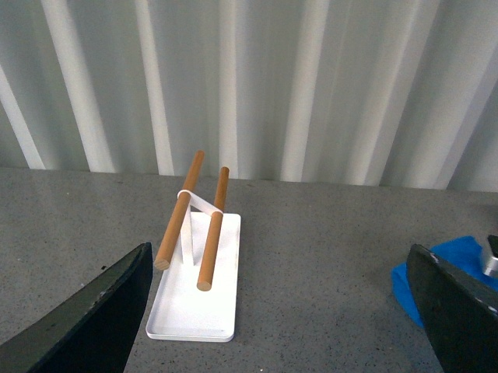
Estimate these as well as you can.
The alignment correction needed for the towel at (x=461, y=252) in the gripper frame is 25.1 centimeters right and 18.4 centimeters down.
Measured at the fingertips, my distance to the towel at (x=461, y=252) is 37.6 centimeters.
